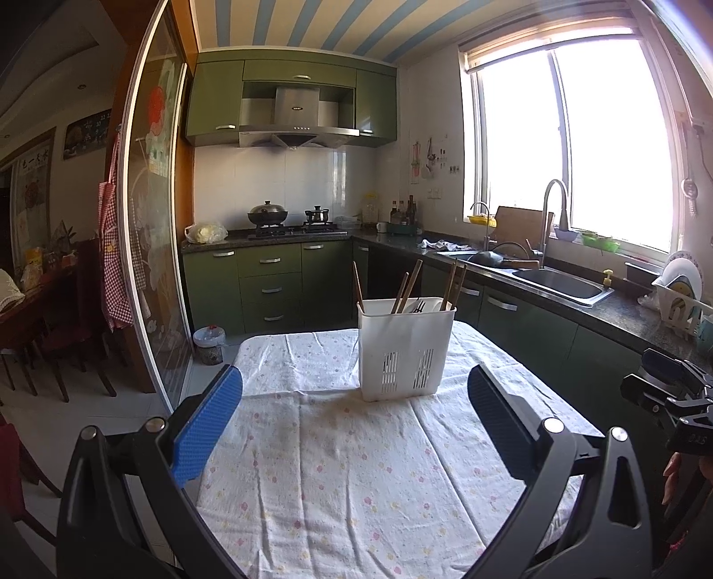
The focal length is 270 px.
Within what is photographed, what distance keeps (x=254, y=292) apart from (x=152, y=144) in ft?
4.100

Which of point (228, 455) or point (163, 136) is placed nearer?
point (228, 455)

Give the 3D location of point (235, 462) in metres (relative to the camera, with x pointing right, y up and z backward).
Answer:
(-0.156, -0.224, -0.285)

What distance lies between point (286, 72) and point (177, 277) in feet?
5.790

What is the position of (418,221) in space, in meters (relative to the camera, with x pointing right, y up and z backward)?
(0.526, 0.580, -2.168)

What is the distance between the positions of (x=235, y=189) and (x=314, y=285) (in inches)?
43.80

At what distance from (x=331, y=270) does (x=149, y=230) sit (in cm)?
134.2

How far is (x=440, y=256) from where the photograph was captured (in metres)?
1.240

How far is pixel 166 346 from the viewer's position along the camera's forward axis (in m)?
1.207

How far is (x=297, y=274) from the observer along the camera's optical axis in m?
2.002

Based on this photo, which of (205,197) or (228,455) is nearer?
(228,455)

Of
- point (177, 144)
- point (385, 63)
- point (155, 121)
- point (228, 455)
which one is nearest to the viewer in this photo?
point (228, 455)

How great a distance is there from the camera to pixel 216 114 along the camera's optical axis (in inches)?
61.04

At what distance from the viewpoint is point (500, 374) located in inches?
18.76

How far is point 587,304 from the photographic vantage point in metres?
0.608

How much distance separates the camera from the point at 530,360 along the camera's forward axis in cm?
74.7

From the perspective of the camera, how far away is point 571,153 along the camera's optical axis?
977mm

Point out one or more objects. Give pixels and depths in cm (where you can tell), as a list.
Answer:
- sink (556, 285)
- flowered cloth (356, 467): 29.7 cm
- glass sliding door (151, 249)
- white slotted utensil holder (404, 350): 39.8 cm
